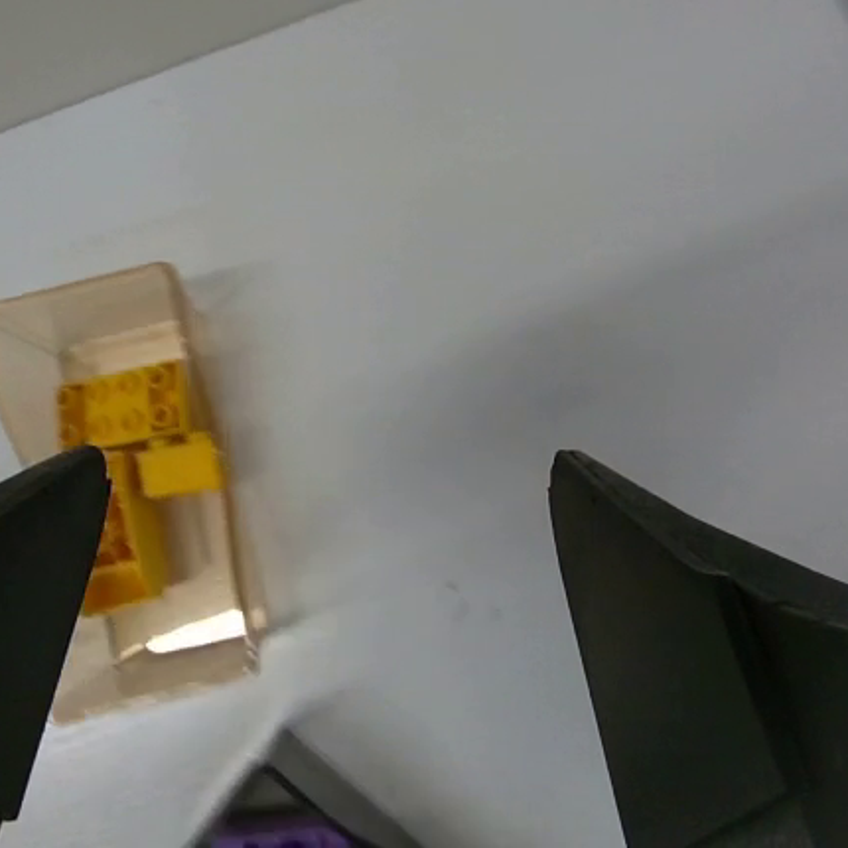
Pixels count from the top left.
how far to the orange-tan bin seen at 32,346 from the fingertips
Round it.
0.26 meters
How far does the hand need to go straight ahead to be even with the yellow bricks seen at 125,405? Round it.
0.12 meters
sideways move needed to align with the yellow bricks seen at 125,405? Round it.
0.09 meters to the left
